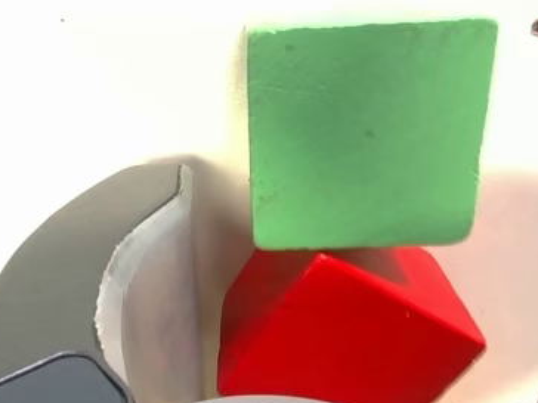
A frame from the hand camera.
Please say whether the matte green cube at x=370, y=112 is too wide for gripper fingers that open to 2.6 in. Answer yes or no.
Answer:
no
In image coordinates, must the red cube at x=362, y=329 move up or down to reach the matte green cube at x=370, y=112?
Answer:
up
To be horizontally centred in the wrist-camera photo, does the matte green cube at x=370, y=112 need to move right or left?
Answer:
left
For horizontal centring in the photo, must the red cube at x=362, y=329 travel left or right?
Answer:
left
